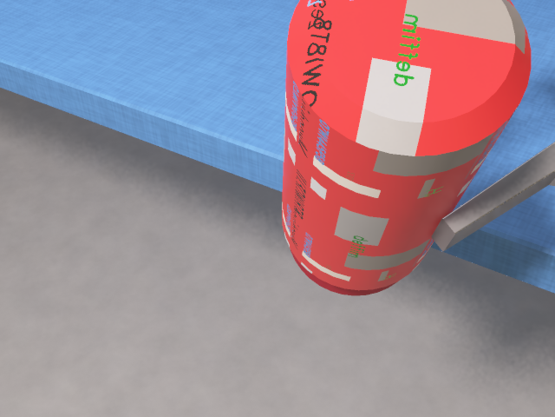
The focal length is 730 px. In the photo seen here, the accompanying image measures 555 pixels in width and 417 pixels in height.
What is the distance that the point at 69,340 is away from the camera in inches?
48.51

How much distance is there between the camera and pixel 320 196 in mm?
223

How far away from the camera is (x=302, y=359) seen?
3.892 feet

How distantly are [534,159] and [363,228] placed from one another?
6.5cm

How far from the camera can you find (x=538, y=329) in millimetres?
1216

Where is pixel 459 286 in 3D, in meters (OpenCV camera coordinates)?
(0.321, 0.137, 1.296)

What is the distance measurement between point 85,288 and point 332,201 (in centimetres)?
116.8

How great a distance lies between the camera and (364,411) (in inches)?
43.65

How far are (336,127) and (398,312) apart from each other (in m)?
1.108

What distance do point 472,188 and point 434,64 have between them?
26.4 cm

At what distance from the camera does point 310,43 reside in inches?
7.27

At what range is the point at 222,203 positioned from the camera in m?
1.488

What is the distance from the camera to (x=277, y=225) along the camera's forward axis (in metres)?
1.433

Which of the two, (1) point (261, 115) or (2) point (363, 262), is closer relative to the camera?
(2) point (363, 262)

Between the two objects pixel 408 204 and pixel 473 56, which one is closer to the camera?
pixel 473 56

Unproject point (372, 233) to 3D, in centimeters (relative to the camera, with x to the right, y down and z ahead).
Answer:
(3.0, 0.8, 23.2)

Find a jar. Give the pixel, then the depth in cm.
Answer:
(389,127), 17.7 cm

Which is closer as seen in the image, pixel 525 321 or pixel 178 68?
pixel 178 68
